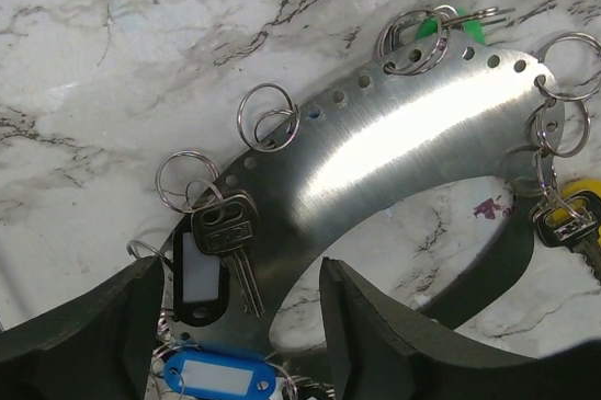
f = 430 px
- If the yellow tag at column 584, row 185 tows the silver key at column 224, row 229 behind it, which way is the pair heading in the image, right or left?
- Right.
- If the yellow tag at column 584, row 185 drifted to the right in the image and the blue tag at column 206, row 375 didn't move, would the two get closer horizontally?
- No.
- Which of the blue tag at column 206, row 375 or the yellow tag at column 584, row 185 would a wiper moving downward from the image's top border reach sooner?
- The yellow tag.
